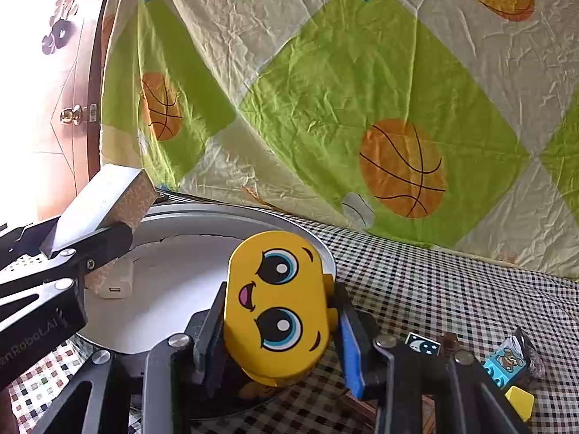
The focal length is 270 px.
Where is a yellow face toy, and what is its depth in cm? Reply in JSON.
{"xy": [278, 318], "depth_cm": 9.1}
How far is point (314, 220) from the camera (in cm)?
50.9
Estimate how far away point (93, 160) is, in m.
0.641
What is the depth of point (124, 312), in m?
0.218
